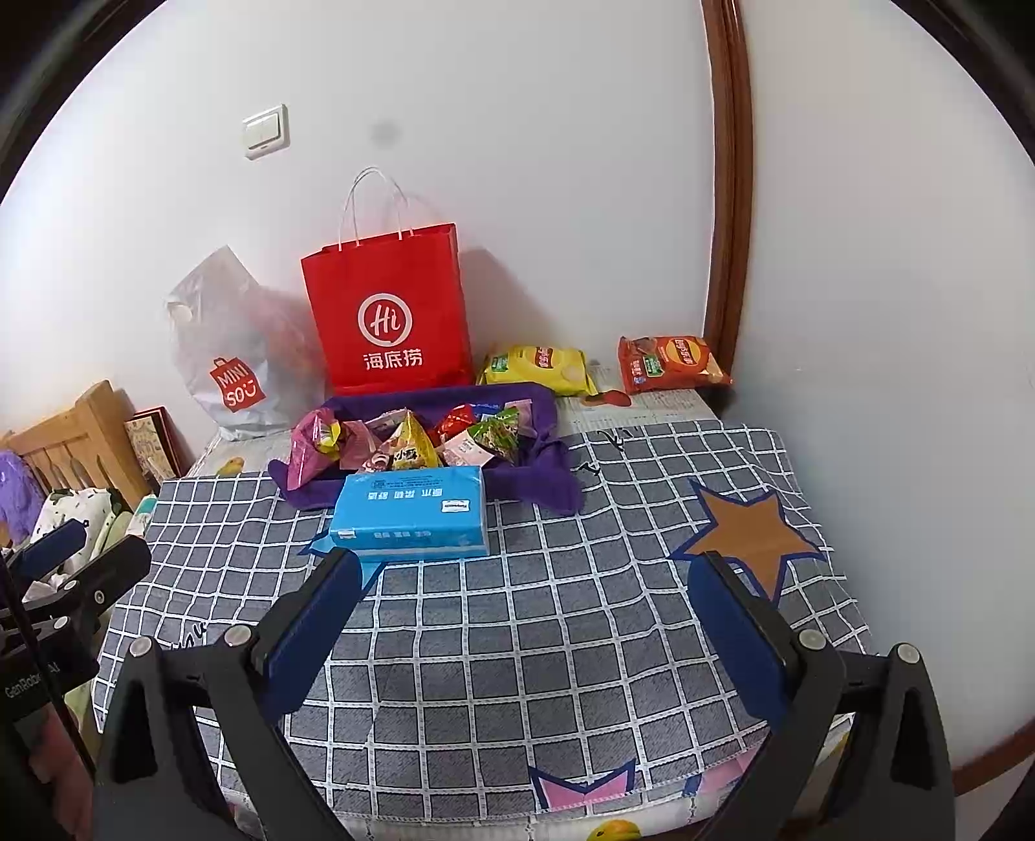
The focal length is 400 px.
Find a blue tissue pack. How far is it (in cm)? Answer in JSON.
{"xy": [414, 514], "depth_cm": 36.6}
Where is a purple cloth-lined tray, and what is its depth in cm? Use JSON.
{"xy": [549, 414], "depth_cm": 54.2}
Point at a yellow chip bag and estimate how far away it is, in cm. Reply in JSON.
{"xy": [537, 368], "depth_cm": 63.4}
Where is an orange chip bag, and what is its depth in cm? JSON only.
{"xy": [669, 363], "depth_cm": 64.7}
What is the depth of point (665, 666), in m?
0.28
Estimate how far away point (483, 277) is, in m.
0.64
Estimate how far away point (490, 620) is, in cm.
33.4
